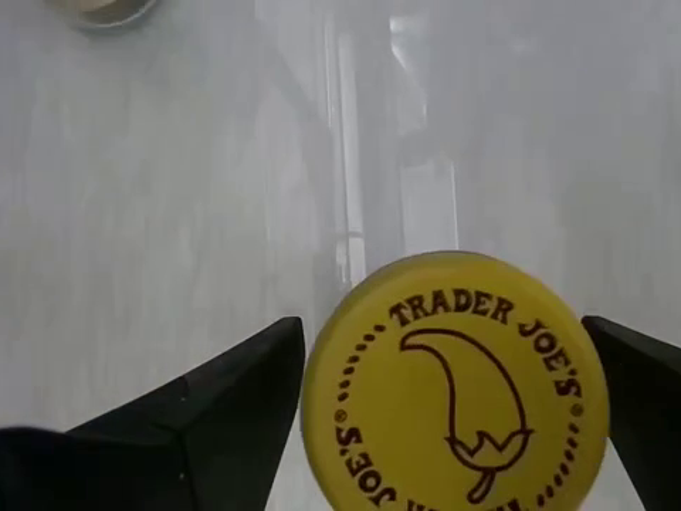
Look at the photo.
Query: how far is the yellow printed lid away from the gripper tips
Report lengths in metres.
Result: 0.041
